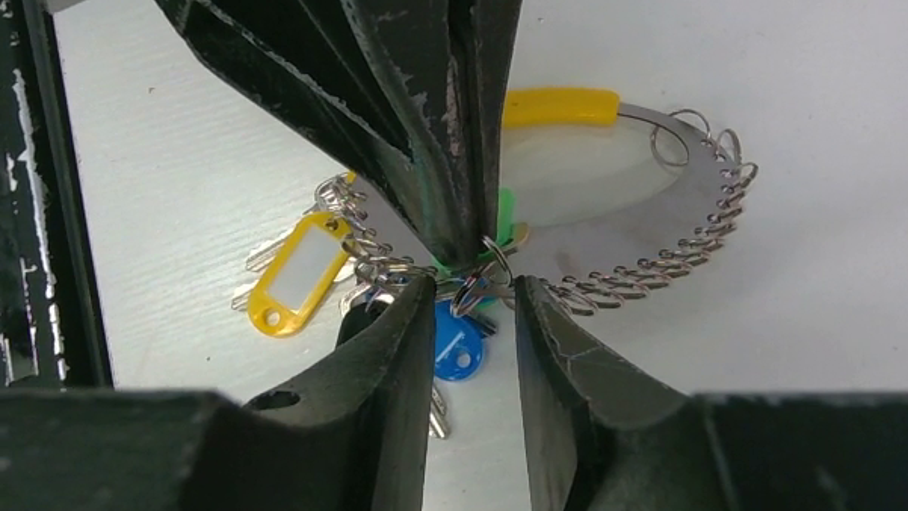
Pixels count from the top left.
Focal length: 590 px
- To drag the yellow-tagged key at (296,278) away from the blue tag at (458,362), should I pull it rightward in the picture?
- no
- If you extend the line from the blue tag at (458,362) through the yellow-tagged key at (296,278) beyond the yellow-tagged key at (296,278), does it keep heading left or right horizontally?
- left
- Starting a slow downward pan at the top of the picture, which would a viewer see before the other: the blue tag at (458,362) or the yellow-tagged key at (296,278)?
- the yellow-tagged key
